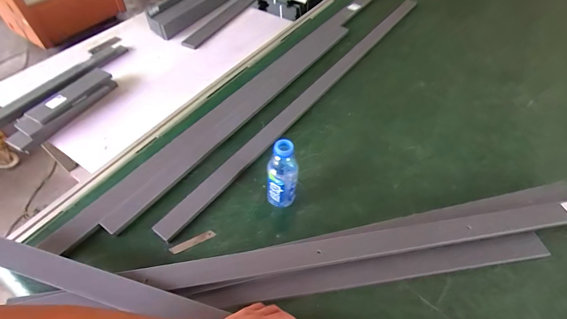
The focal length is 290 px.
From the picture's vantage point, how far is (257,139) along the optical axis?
86.6 centimetres

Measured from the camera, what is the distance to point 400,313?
1.978ft

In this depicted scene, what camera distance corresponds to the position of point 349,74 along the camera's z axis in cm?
112.0

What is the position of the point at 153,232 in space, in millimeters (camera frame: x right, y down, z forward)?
(-304, 170, 680)

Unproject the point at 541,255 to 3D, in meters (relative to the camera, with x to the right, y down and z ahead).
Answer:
(0.581, 0.216, 0.654)

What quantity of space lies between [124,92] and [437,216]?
1.206m

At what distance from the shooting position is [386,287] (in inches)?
24.61

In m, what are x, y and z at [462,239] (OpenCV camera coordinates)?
(0.400, 0.177, 0.648)

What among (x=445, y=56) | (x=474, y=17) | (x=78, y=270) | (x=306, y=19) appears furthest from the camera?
(x=474, y=17)

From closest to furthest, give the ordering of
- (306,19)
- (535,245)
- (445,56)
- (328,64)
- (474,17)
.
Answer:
1. (535,245)
2. (328,64)
3. (445,56)
4. (306,19)
5. (474,17)

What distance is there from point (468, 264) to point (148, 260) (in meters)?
0.711

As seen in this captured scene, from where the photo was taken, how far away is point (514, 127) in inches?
37.87

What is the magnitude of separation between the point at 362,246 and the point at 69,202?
0.719 meters

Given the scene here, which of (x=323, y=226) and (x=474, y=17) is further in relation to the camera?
(x=474, y=17)

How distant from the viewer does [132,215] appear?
2.303 feet

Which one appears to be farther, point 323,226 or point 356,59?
point 356,59

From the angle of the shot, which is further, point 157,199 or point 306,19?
point 306,19

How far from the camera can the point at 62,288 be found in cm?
55.1

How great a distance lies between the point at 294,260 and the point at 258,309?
0.123m

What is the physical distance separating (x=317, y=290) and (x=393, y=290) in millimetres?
165

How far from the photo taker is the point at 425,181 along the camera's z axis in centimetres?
81.3

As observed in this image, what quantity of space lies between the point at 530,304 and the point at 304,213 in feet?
1.682

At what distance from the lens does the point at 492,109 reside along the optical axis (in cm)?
101.5
